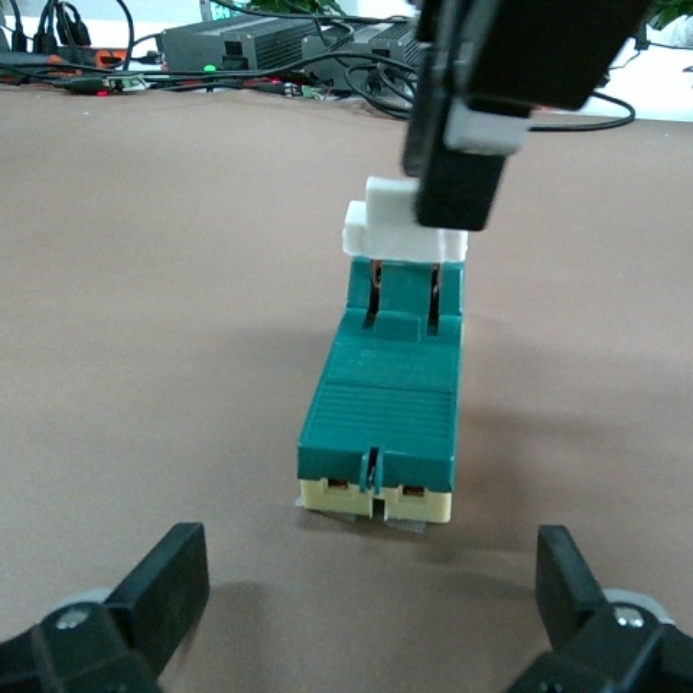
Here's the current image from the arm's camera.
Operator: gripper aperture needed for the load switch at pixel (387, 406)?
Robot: Close to 1.7 inches.
